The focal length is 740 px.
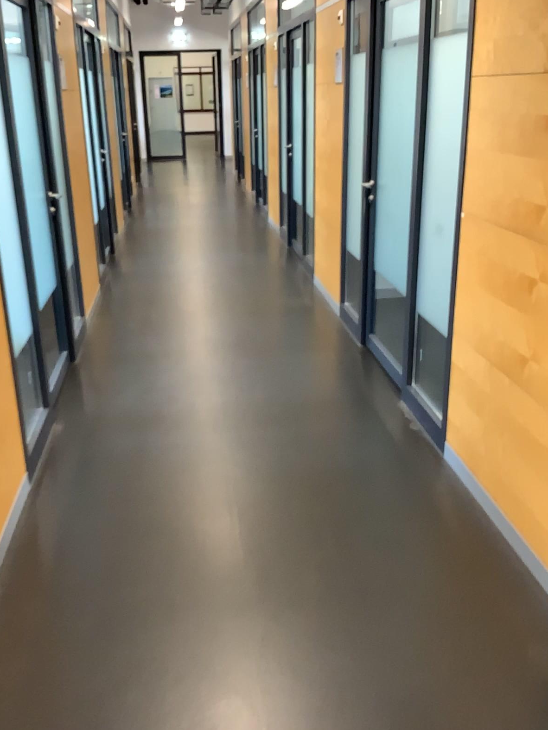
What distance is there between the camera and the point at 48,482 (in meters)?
3.15

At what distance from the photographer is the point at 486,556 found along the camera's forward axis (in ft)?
8.63

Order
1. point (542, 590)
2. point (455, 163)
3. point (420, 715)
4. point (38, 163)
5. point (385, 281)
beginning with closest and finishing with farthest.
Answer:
point (420, 715), point (542, 590), point (455, 163), point (38, 163), point (385, 281)

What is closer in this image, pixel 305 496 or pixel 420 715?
pixel 420 715

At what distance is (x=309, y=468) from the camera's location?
3.23 metres

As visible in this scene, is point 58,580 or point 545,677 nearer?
point 545,677

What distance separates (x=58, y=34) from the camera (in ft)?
14.8

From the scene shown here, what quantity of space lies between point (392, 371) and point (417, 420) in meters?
0.61

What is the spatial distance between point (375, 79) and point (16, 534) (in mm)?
3198

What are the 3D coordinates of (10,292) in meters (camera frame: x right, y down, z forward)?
(-1.01, -0.28, 2.83)

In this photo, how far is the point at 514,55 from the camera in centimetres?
240

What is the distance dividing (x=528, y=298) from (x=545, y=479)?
0.58 meters

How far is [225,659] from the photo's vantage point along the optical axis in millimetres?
2162

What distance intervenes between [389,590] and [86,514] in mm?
1206

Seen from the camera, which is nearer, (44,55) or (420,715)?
(420,715)

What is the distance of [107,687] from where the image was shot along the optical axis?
6.79 ft

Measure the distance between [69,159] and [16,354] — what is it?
6.49 feet

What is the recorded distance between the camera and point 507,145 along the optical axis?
249 cm

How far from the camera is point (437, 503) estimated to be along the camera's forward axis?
2946mm

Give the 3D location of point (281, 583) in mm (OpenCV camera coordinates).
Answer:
(24, 726, 2492)

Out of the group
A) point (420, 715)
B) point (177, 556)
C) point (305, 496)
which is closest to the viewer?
point (420, 715)

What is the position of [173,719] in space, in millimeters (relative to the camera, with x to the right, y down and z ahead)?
(-263, 926, 1962)

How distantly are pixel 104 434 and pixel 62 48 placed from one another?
8.30 ft
